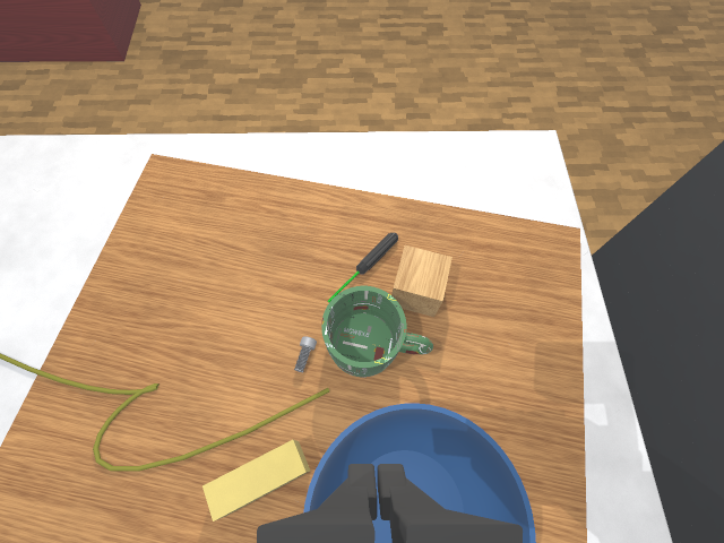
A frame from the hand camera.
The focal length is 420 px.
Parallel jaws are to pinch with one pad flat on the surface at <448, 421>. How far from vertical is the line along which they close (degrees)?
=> 83
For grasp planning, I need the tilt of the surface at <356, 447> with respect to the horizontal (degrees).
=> 62
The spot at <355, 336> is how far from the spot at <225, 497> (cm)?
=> 18
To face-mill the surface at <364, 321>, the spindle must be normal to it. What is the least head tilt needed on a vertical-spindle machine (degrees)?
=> 0
